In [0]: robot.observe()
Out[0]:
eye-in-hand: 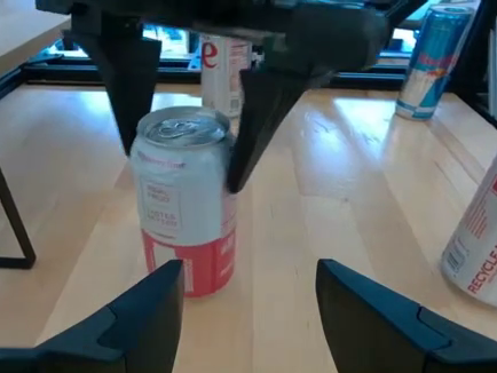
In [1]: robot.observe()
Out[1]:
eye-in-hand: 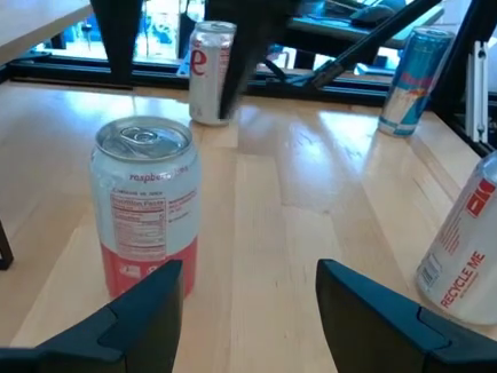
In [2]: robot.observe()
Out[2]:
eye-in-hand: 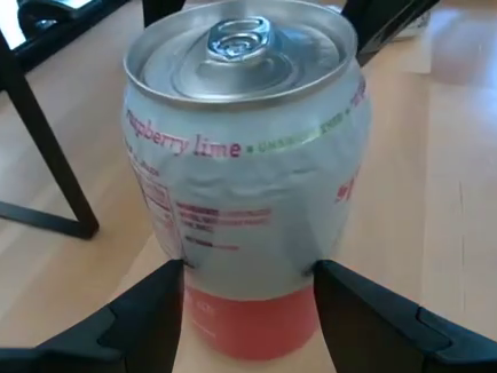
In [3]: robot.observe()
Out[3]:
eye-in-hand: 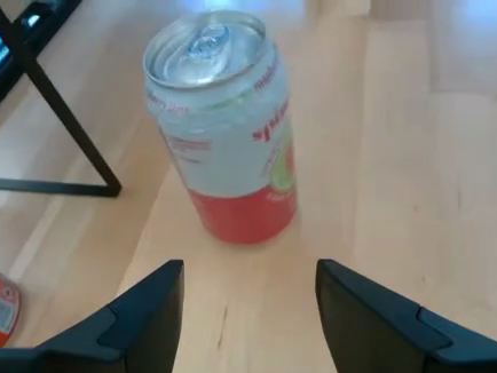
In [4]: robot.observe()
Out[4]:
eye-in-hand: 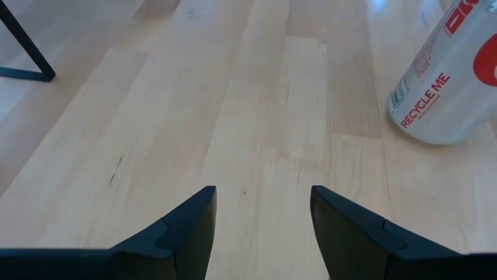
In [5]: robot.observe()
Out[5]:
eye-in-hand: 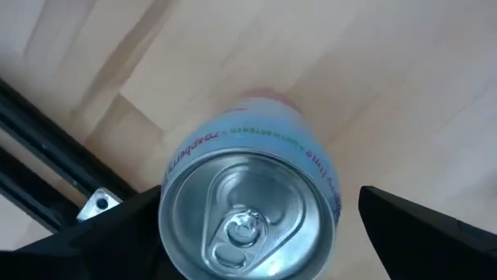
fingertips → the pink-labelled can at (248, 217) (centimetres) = 2.8
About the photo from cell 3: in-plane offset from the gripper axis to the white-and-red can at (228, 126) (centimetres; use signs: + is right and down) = -0.5, -3.6
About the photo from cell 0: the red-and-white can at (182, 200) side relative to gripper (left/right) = left
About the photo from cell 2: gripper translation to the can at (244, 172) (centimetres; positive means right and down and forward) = -0.4, -3.6, -1.9
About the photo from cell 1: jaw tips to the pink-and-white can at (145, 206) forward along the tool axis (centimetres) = 8.9
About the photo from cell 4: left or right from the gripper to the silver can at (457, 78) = right
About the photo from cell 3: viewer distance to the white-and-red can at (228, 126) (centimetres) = 14.8
